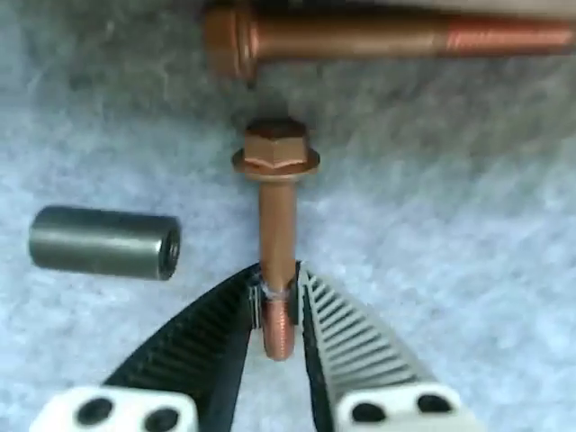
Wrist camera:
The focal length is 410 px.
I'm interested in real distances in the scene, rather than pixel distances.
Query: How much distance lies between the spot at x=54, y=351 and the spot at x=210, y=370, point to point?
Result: ~88 millimeters.
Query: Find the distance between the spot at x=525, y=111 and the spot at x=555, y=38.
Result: ~17 millimeters.
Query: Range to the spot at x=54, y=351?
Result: ~142 millimeters.
